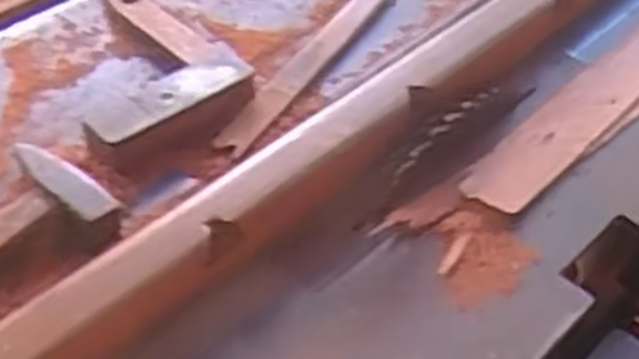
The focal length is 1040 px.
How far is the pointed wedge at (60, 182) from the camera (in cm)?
68.8
